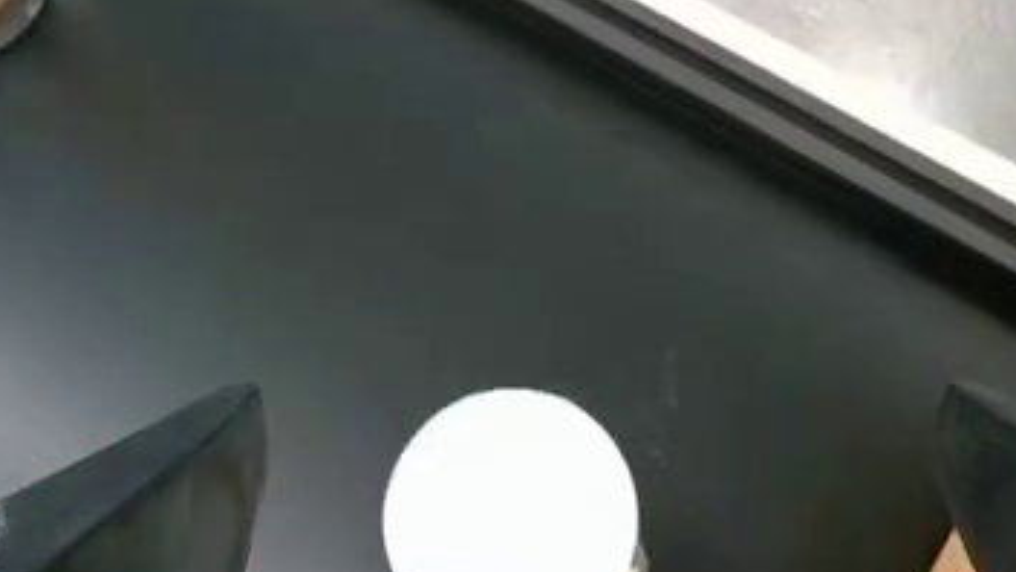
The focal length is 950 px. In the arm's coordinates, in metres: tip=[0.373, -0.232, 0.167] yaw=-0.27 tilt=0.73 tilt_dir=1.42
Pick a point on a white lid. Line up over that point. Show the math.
White lid: pixel (515, 518)
Spot straight below the gripper: (631, 499)
Offset right in the image ≈ -0.021 m
Offset up in the image ≈ -0.003 m
Image right, in the arm's axes = (cos(yaw), sin(yaw)) = (cos(-0.27), sin(-0.27)) = (0.964, -0.267)
Image up, in the arm's axes = (-sin(yaw), cos(yaw)) = (0.267, 0.964)
Move = offset right × image right + offset up × image up = -0.021 × (0.964, -0.267) + (-0.003) × (0.267, 0.964) = (-0.021, 0.003) m
New position = tip + move = (0.373, -0.232) + (-0.021, 0.003) = (0.352, -0.229) m
Distance to move = √((-0.021)² + 0.003²) = 0.021 m
Already lined up (within 0.02 m)? 0.021 ≥ 0.02, so no
